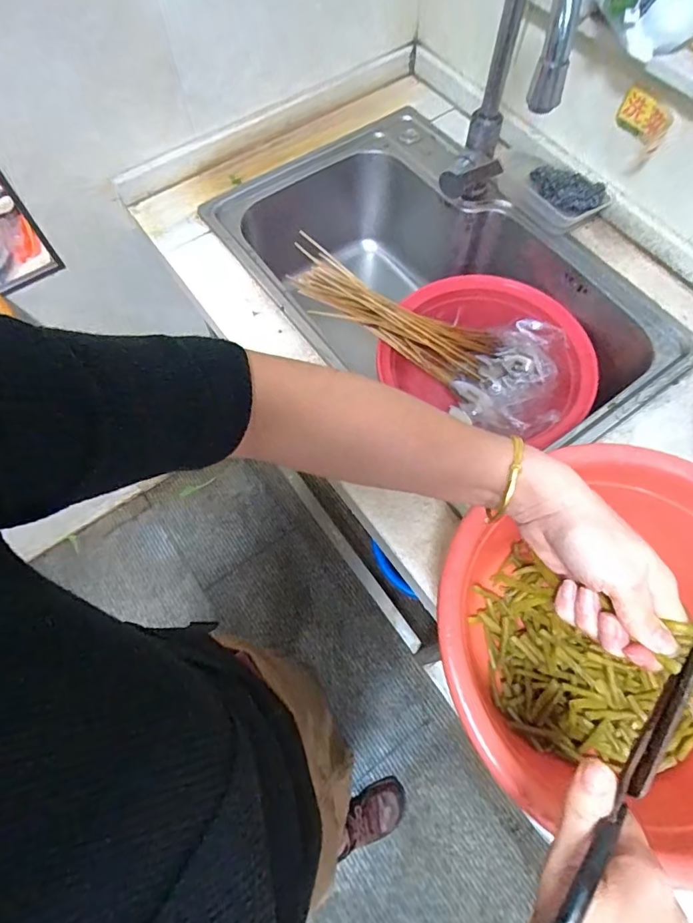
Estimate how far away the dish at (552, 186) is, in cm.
75.2
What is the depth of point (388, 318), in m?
0.730
